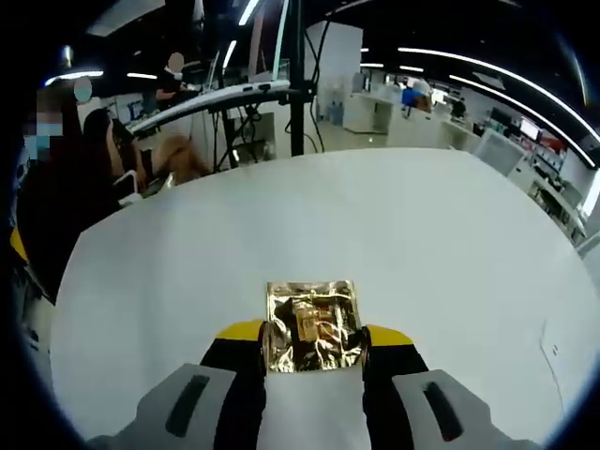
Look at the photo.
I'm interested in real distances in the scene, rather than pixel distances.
Straight-line distance, the spot at pixel column 427, row 363 to the spot at pixel column 259, row 193?
=> 0.250 metres
how far away is the spot at pixel column 366, row 235 from the camera in this shot
=> 0.192 metres
Which is the more distant of the spot at pixel column 262, row 249 and the spot at pixel column 259, row 193?
=> The spot at pixel column 259, row 193
Please tell me the depth of the spot at pixel column 248, row 172 as seen from the camera.
=> 0.290 metres
Is the spot at pixel column 192, row 190 further away from the camera than the spot at pixel column 427, row 363? (Y/N)
=> Y
